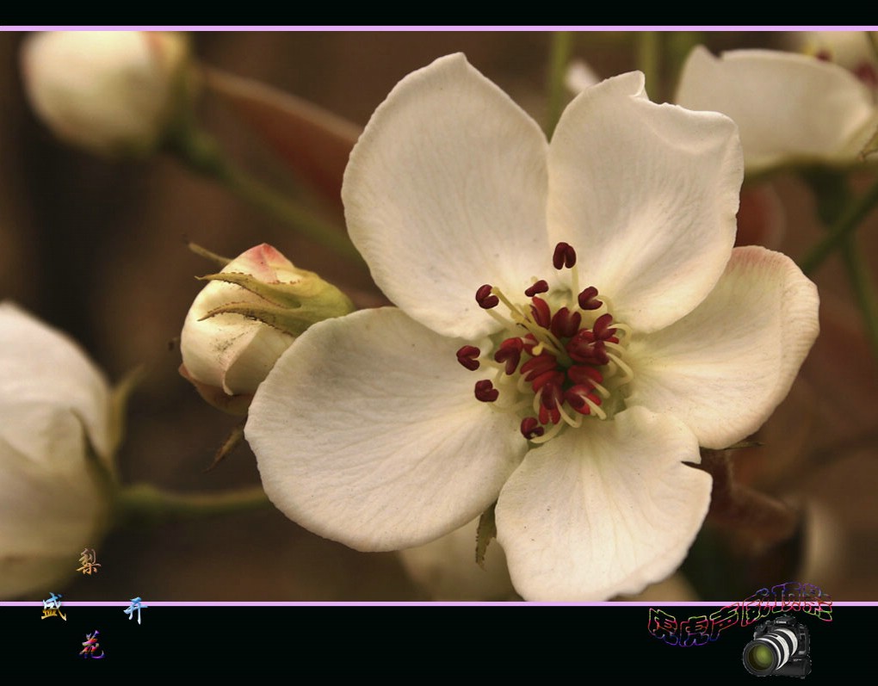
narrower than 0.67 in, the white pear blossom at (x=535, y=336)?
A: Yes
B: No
B
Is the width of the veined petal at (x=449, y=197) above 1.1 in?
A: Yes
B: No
B
